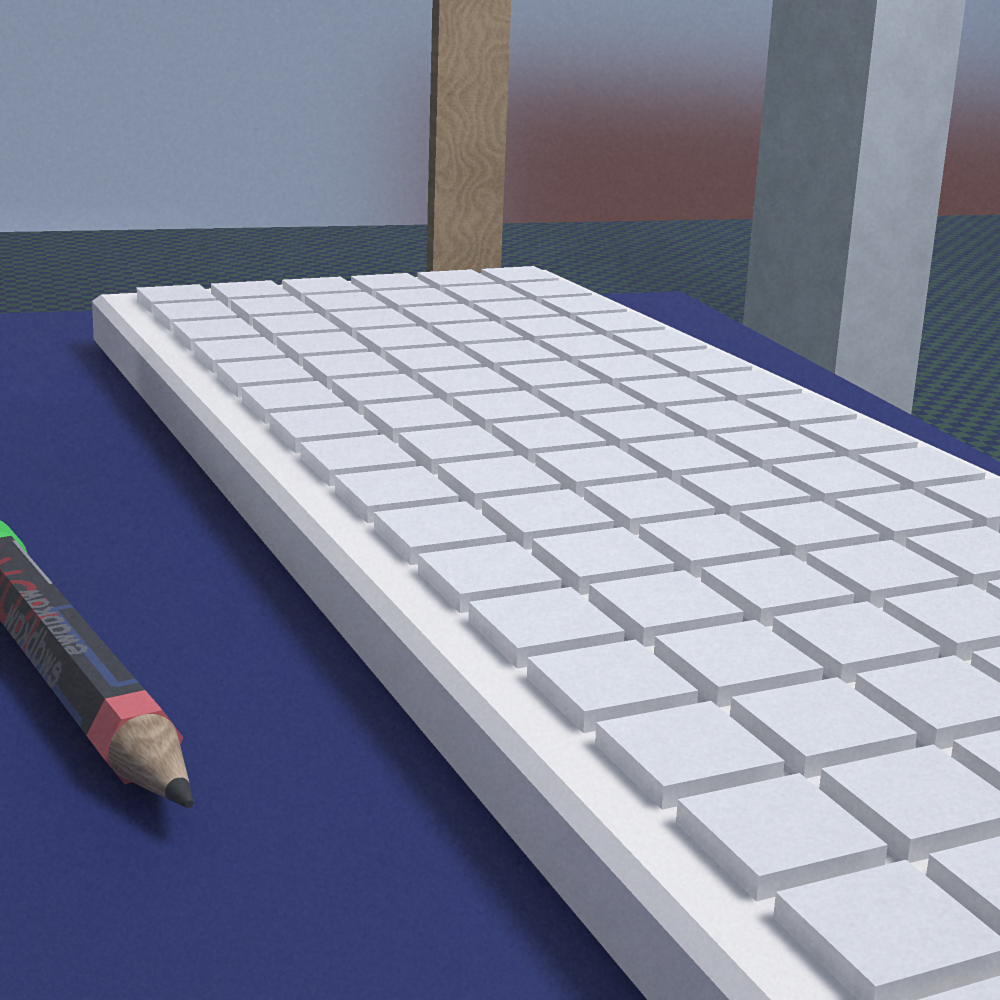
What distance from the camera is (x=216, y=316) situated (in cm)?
37.4

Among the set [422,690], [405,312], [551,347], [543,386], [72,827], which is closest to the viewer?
[72,827]

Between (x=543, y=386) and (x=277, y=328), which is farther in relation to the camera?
(x=277, y=328)

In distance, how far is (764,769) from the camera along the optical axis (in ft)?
0.596

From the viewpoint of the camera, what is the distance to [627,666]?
20.4cm

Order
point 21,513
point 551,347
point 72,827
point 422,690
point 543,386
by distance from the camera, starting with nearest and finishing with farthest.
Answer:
point 72,827, point 422,690, point 21,513, point 543,386, point 551,347

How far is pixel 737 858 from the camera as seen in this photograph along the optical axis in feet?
0.536

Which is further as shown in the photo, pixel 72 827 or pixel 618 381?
pixel 618 381

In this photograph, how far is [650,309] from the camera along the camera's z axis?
47.5 cm

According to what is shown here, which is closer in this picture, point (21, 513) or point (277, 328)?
point (21, 513)

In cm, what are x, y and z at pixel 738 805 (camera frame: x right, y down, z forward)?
(2.6, 3.3, 17.3)

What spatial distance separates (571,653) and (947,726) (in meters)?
0.048

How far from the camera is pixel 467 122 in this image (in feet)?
6.183

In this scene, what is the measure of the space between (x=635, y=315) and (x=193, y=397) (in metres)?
0.121

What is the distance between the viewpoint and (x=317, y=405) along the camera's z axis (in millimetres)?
309

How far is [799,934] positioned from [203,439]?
18.9cm

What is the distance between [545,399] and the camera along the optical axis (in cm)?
32.3

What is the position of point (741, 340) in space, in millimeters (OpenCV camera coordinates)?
(67, -45, 443)

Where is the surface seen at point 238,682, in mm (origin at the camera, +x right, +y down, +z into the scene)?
(-38, 27, 233)

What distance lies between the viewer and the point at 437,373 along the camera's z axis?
0.334 metres

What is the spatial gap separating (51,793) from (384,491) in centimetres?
8.2

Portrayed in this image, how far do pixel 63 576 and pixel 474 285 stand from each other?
178 mm

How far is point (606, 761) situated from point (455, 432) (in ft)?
0.391
